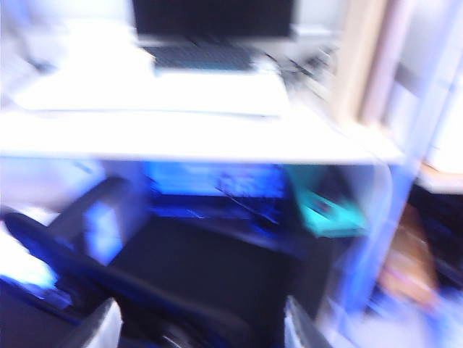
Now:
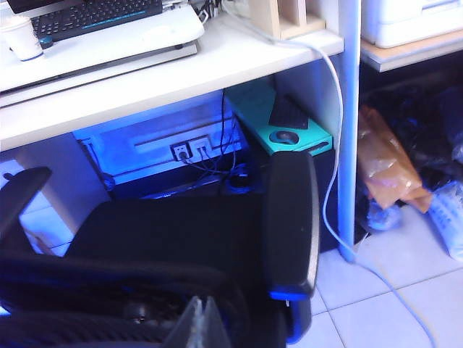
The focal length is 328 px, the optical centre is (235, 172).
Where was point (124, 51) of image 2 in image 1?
[218, 105]
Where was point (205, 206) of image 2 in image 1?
[240, 252]
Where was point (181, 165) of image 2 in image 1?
[221, 195]
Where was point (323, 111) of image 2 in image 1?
[367, 202]
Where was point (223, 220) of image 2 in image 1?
[253, 271]
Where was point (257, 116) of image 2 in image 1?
[306, 181]
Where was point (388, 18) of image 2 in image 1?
[448, 152]
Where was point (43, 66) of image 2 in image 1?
[149, 96]
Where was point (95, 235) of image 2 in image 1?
[144, 245]
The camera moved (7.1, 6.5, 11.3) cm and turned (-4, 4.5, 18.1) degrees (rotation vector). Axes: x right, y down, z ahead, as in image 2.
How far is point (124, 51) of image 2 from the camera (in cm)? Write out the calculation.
Match in image 1: (218, 105)
Lens distortion: small
Without the rotation = (218, 105) rotated by (4, -4.5, -18.1) degrees = (168, 93)
Shift in x = 168 - 124 = 44 px
Pixels from centre = 168 - 235 = -67 px
Depth = (focal length * move right - pixels from centre * move ahead) / shift = (328 * 7.1 - (-67) * 11.3) / 44 = (2328.8 - (-757.1)) / 44 = 3085.9 / 44 = 70.1 cm
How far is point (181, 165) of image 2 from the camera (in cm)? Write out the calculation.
Match in image 1: (221, 195)
Lens distortion: small
Without the rotation = (221, 195) rotated by (4, -4.5, -18.1) degrees = (200, 180)
Shift in x = 200 - 181 = 19 px
Pixels from centre = 200 - 235 = -35 px
Depth = (focal length * move right - pixels from centre * move ahead) / shift = (328 * 7.1 - (-35) * 11.3) / 19 = (2328.8 - (-395.5)) / 19 = 2724.3 / 19 = 143.4 cm
